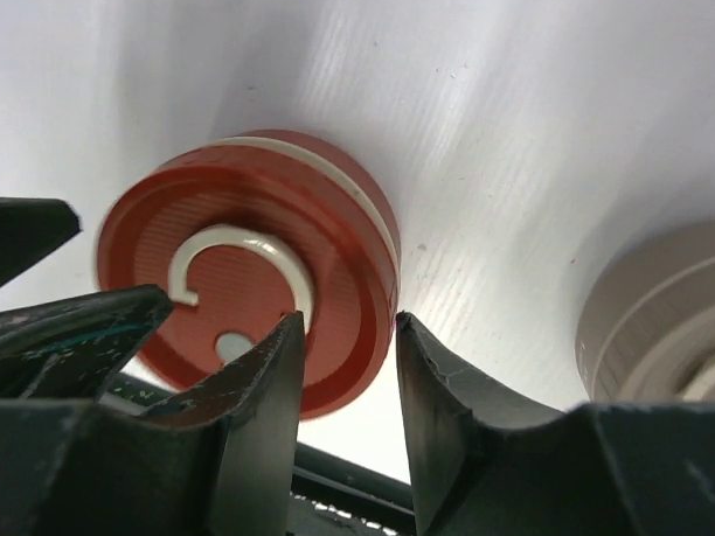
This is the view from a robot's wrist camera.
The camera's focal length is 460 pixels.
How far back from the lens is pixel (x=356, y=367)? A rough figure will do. Around 17 centimeters.
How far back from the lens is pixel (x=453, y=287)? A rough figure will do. Around 22 centimeters.
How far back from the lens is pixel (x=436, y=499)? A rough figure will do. Around 7 centimeters.
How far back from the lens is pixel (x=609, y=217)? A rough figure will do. Around 20 centimeters.
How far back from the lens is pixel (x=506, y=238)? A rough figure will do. Around 21 centimeters.
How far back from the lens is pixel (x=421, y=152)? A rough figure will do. Around 20 centimeters.
